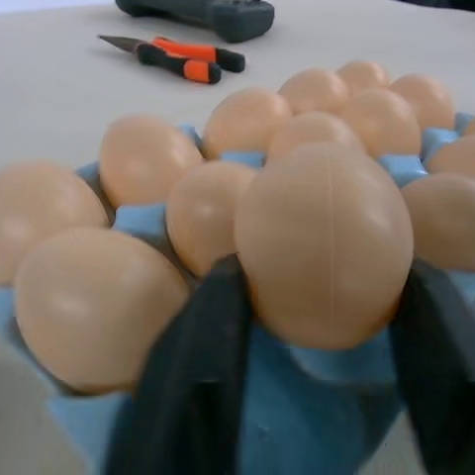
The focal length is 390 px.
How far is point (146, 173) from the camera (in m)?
0.14
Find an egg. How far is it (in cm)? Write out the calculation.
Position in the image: (99, 294)
Edge pixels: (50, 371), (132, 237)
Size in the image = √((132 − 50)² + (371 − 237)²) = 157 px
True size ≈ 3.9 cm
Distance from the camera = focal length × true size / size in the image = 390 × 3.9 / 157 = 9.7 cm
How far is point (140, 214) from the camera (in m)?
0.13
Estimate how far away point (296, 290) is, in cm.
7.7
